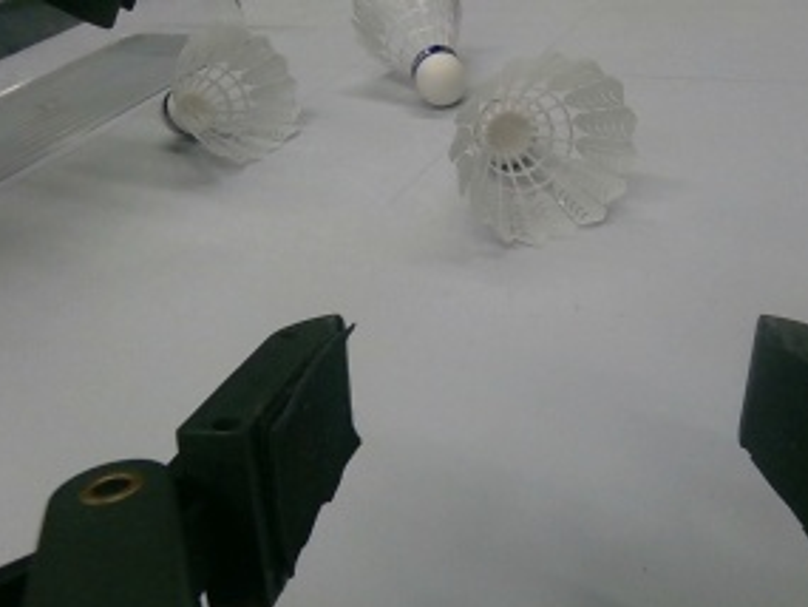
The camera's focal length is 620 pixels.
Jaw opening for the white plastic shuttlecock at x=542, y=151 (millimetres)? 64 millimetres
